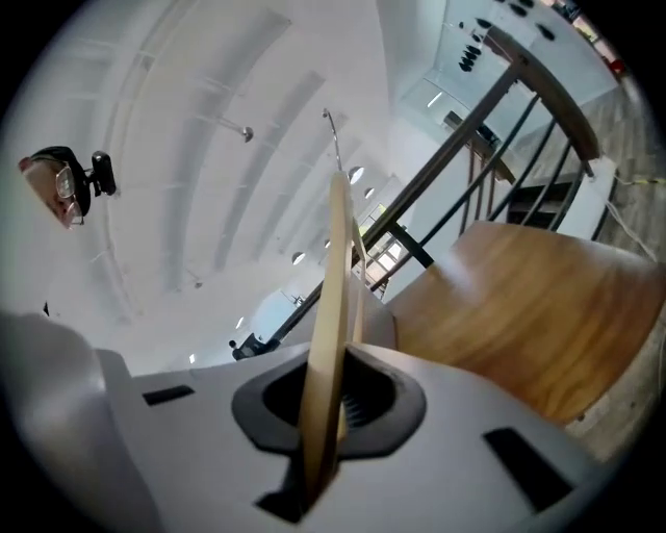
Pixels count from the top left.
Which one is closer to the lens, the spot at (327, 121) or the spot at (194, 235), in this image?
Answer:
the spot at (194, 235)
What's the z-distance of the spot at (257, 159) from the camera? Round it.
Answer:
2.8 m
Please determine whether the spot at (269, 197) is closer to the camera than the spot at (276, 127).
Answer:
nope
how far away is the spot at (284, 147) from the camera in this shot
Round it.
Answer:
3.0 m
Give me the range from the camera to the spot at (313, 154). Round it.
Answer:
4.0 m
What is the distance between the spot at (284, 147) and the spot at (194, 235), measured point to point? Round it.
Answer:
2.8 m
